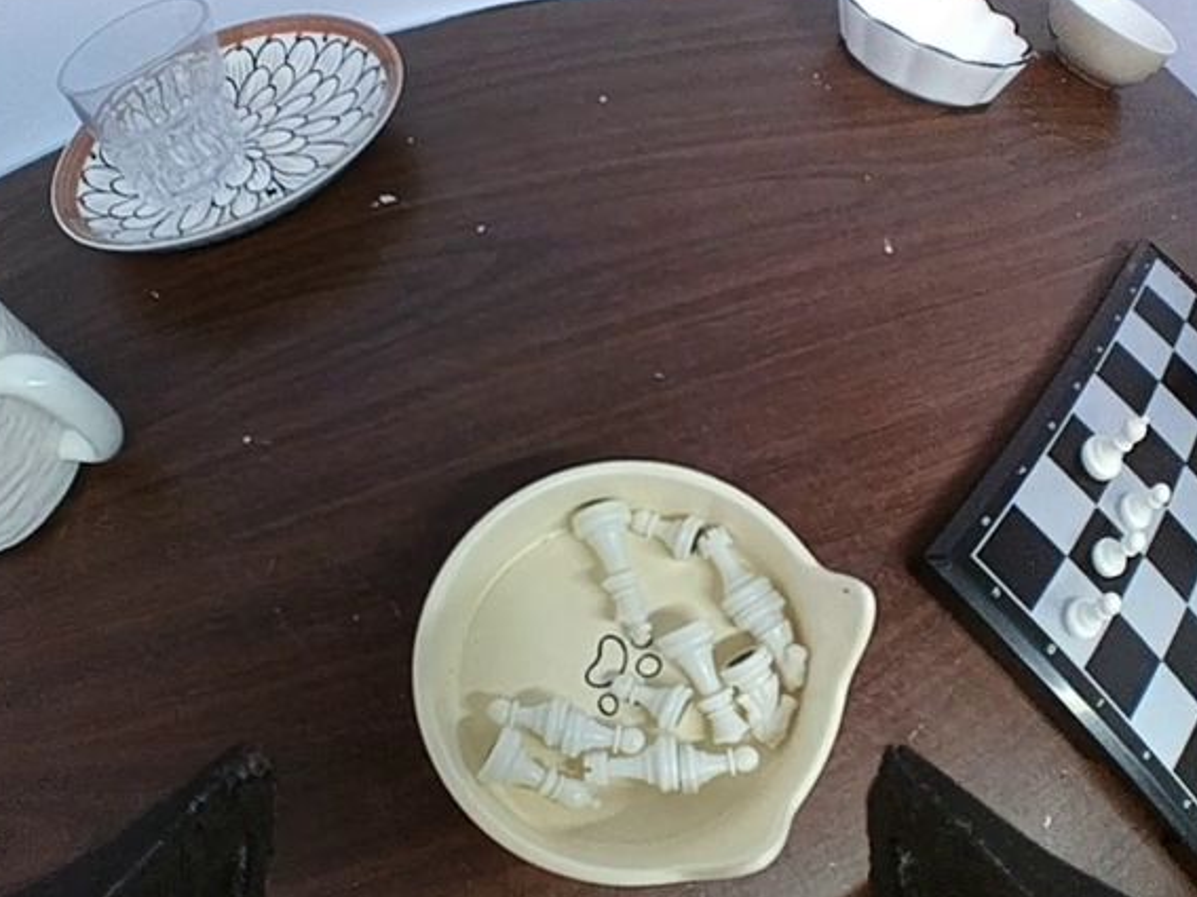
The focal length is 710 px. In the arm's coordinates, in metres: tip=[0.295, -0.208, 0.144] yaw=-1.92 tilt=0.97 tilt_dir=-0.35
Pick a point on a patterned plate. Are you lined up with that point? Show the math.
Patterned plate: at (315, 81)
Where the gripper would land if lowered straight down: (571, 806)
Gap right in the image ~ -0.157 m
Gap up in the image ~ 0.366 m
Image right, in the arm's axes = (cos(yaw), sin(yaw)) = (cos(-1.92), sin(-1.92)) = (-0.342, -0.940)
Image up, in the arm's axes = (-sin(yaw), cos(yaw)) = (0.940, -0.342)
Move = gap right * image right + gap up * image up = -0.157 * (-0.342, -0.940) + 0.366 * (0.940, -0.342) = (0.398, 0.022) m
New position = tip + move = (0.295, -0.208) + (0.398, 0.022) = (0.693, -0.186) m
Distance to move = sqrt(0.398**2 + 0.022**2) = 0.399 m
Lined up (within 0.02 m)? 0.399 >= 0.02, so no
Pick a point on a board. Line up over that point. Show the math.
Board: at (1141, 682)
Where the gripper would land if lowered straight down: (571, 806)
Gap right in the image ~ 0.219 m
Gap up in the image ~ 0.019 m
Image right, in the arm's axes = (cos(yaw), sin(yaw)) = (cos(-1.92), sin(-1.92)) = (-0.342, -0.940)
Image up, in the arm's axes = (-sin(yaw), cos(yaw)) = (0.940, -0.342)
Move = gap right * image right + gap up * image up = 0.219 * (-0.342, -0.940) + 0.019 * (0.940, -0.342) = (-0.057, -0.212) m
New position = tip + move = (0.295, -0.208) + (-0.057, -0.212) = (0.238, -0.420) m
Distance to move = sqrt((-0.057)**2 + (-0.212)**2) = 0.220 m
Lined up before moving (within 0.02 m)? 0.220 >= 0.02, so no
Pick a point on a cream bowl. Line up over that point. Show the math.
Cream bowl: at (516, 617)
Where the gripper would land if lowered straight down: (571, 806)
Gap right in the image ~ -0.019 m
Gap up in the image ~ 0.061 m
Image right, in the arm's axes = (cos(yaw), sin(yaw)) = (cos(-1.92), sin(-1.92)) = (-0.342, -0.940)
Image up, in the arm's axes = (-sin(yaw), cos(yaw)) = (0.940, -0.342)
Move = gap right * image right + gap up * image up = -0.019 * (-0.342, -0.940) + 0.061 * (0.940, -0.342) = (0.064, -0.003) m
New position = tip + move = (0.295, -0.208) + (0.064, -0.003) = (0.359, -0.211) m
Distance to move = sqrt(0.064**2 + (-0.003)**2) = 0.064 m
Lined up before moving (within 0.02 m)? 0.064 >= 0.02, so no
